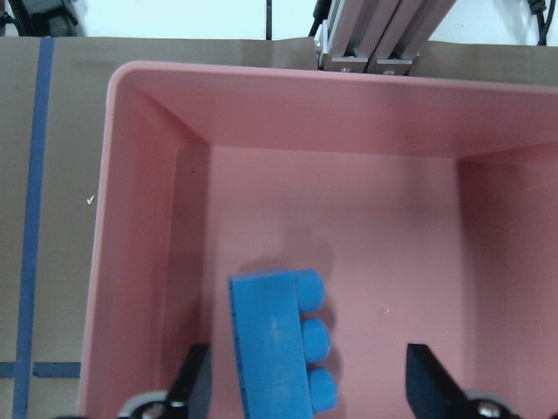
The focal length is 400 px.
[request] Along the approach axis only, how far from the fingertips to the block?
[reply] Approx. 83 millimetres.
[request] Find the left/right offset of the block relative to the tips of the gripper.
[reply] 16 millimetres to the left.
